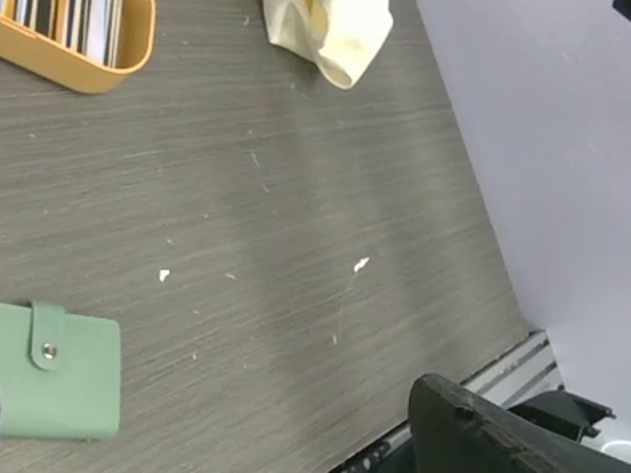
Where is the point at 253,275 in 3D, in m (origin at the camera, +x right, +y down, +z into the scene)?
(-0.051, 0.032, 0.553)

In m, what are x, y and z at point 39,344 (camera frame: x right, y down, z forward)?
(-0.159, 0.062, 0.376)

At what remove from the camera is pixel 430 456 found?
0.435 ft

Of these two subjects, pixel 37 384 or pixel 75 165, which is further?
pixel 75 165

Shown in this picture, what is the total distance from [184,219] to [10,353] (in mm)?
184

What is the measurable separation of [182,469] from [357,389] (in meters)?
0.204

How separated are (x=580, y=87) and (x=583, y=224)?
155 mm

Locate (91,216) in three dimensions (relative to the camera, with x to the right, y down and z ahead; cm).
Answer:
(-15.1, -1.4, 45.3)

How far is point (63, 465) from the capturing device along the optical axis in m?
0.390

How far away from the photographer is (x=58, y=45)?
1.387 feet

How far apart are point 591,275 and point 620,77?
0.223 m

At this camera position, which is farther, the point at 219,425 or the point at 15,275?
the point at 219,425

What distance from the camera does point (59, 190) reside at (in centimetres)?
43.9

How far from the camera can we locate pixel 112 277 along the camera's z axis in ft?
1.485

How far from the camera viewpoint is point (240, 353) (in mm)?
521

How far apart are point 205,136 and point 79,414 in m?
0.255

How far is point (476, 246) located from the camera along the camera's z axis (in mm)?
840

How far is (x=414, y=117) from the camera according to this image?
31.96 inches

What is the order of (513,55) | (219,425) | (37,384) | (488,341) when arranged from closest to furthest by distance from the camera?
(37,384) → (219,425) → (488,341) → (513,55)

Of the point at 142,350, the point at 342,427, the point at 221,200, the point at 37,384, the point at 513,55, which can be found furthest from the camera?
the point at 513,55

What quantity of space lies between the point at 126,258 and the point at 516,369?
0.543 metres

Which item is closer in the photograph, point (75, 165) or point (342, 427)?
point (75, 165)

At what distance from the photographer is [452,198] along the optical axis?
826 mm
